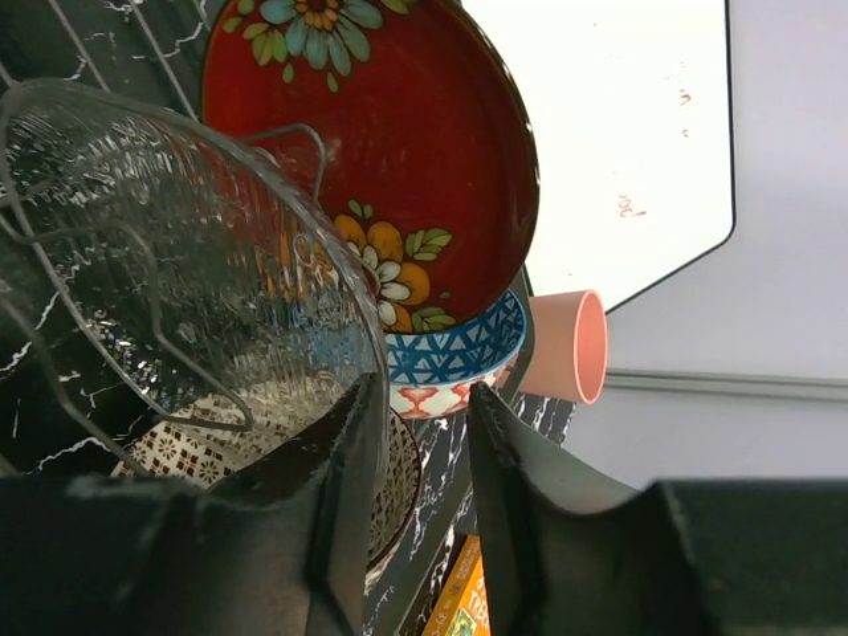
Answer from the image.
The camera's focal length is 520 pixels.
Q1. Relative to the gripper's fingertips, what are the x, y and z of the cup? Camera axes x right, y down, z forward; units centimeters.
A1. (9.9, 1.4, 21.9)

